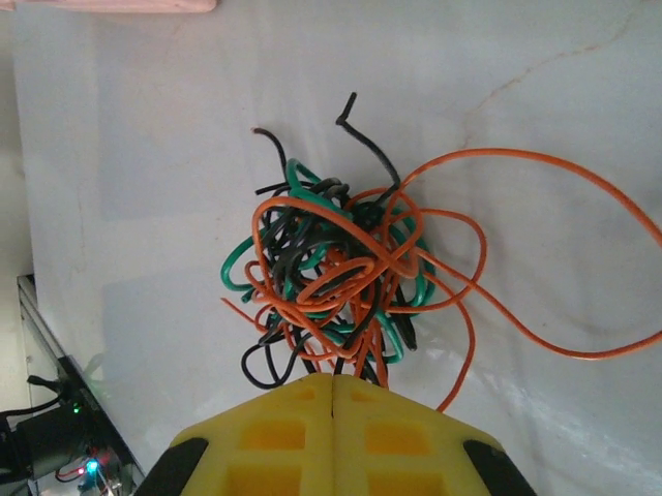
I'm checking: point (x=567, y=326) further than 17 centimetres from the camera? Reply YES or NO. NO
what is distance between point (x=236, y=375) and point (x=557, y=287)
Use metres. About 0.18 metres
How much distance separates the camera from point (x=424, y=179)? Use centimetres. About 14 centimetres
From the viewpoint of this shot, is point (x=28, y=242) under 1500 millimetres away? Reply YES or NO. YES
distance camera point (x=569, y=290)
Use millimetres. About 112 millimetres
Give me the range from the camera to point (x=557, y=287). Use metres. About 0.11 metres
